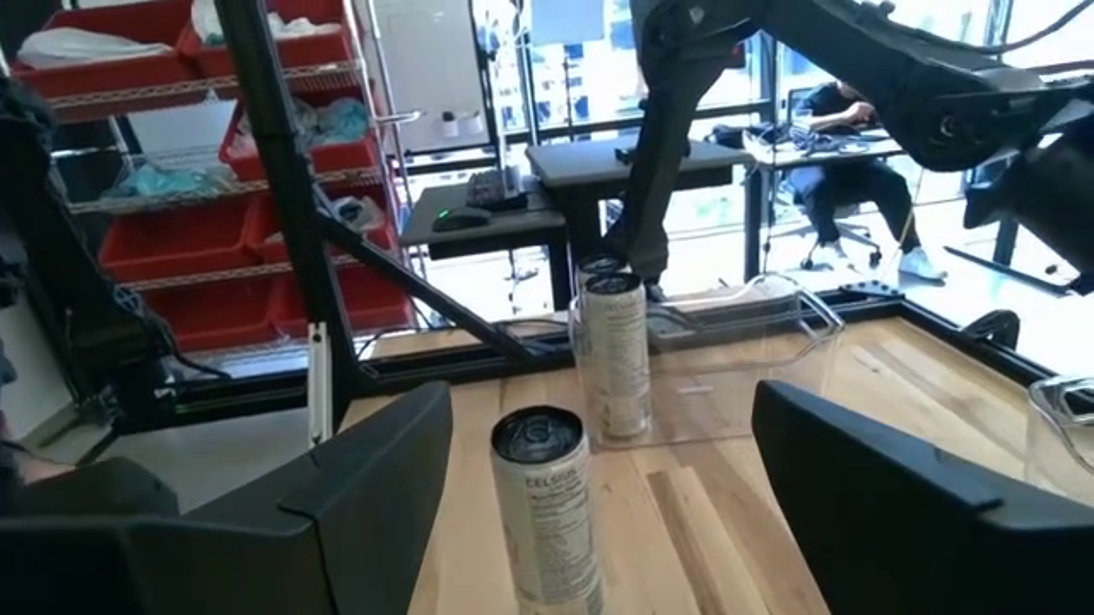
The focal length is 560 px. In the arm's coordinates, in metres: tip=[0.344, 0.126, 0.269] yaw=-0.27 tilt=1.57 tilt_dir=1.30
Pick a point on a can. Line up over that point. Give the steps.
Can: at (537, 438)
Spot straight below the gripper: below the image
Offset right in the image ≈ -0.037 m
Offset up in the image ≈ 0.172 m
Image right, in the arm's axes = (cos(yaw), sin(yaw)) = (cos(-0.27), sin(-0.27)) = (0.964, -0.267)
Image up, in the arm's axes = (-sin(yaw), cos(yaw)) = (0.267, 0.964)
Move = offset right · image right + offset up · image up = -0.037 · (0.964, -0.267) + 0.172 · (0.267, 0.964) = (0.010, 0.176) m
Target = tip + move = (0.344, 0.126) + (0.010, 0.176) = (0.354, 0.302) m
Distance to move = √(0.010² + 0.176²) = 0.176 m
Lined up already (within 0.02 m)? 0.176 ≥ 0.02, so no
